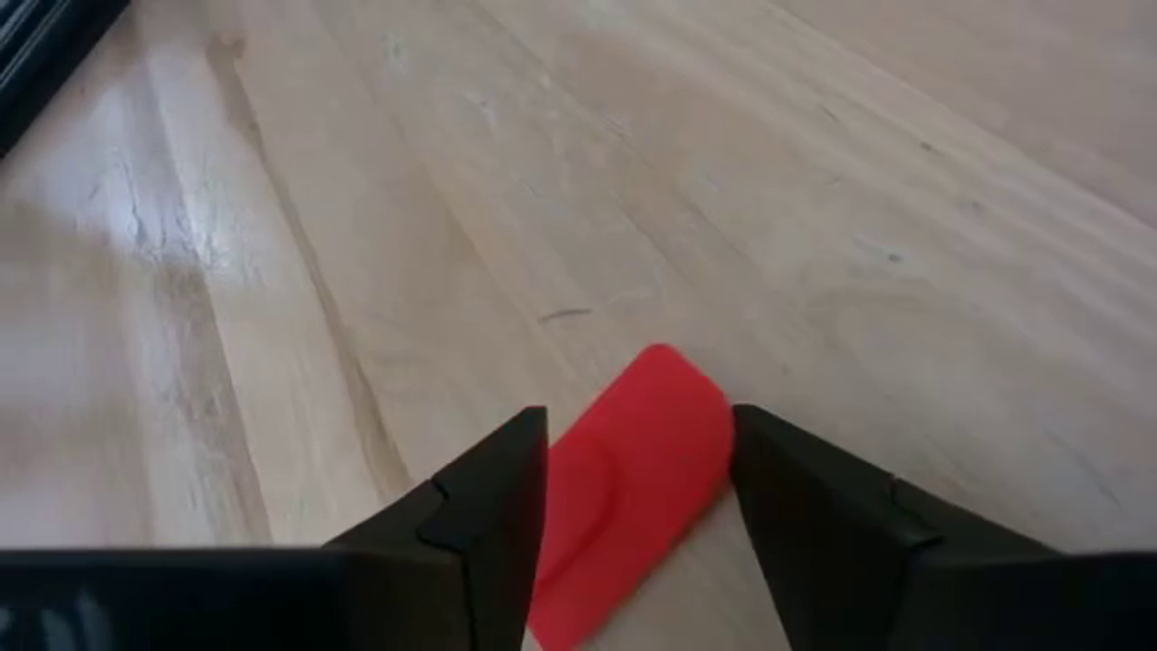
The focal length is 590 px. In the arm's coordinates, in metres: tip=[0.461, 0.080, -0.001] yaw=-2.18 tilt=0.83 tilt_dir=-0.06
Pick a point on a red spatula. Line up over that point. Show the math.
Red spatula: pixel (633, 460)
Spot straight below the gripper: (637, 427)
Gap right in the image ≈ 0.001 m
Gap up in the image ≈ -0.007 m
Image right, in the arm's axes = (cos(yaw), sin(yaw)) = (cos(-2.18), sin(-2.18)) = (-0.572, -0.820)
Image up, in the arm's axes = (-sin(yaw), cos(yaw)) = (0.820, -0.572)
Move = gap right · image right + gap up · image up = 0.001 · (-0.572, -0.820) + (-0.007) · (0.820, -0.572) = (-0.006, 0.003) m
New position = tip + move = (0.461, 0.080) + (-0.006, 0.003) = (0.455, 0.083) m
Distance to move = √((-0.006)² + 0.003²) = 0.007 m
Lined up before the move (within 0.02 m)? 0.007 < 0.02, so yes
